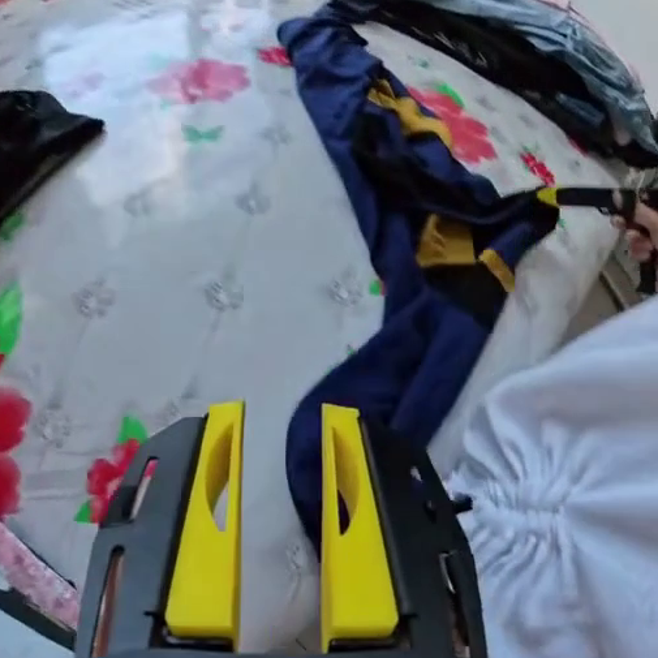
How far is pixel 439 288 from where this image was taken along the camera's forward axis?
1.211 ft

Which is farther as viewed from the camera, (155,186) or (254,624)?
(155,186)

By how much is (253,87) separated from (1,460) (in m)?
0.519

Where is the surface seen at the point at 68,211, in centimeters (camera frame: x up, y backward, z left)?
(13.0, -30.3, 25.1)

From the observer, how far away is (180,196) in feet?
1.122

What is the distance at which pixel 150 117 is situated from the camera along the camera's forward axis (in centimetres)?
38.4

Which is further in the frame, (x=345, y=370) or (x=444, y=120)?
(x=444, y=120)

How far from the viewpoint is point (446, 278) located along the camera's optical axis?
1.234 feet

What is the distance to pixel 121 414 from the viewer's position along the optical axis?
0.245m

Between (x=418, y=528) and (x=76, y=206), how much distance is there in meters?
0.397

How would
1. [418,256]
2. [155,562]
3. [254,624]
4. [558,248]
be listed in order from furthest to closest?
[558,248]
[418,256]
[254,624]
[155,562]

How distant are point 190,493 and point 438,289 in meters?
0.334

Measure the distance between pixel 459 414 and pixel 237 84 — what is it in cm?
49.7

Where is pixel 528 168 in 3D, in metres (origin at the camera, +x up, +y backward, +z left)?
(0.280, -0.552, -0.333)

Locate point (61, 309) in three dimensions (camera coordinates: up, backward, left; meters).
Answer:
(0.027, -0.264, 0.225)

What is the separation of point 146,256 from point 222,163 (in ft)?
0.462

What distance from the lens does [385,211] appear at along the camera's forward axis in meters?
0.389

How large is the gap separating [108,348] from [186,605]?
26.3 centimetres

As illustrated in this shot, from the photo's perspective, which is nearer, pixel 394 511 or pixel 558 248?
pixel 394 511

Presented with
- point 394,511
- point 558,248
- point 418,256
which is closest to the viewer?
point 394,511

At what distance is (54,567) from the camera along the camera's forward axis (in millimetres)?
179

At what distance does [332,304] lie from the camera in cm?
33.5

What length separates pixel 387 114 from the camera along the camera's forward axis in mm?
446
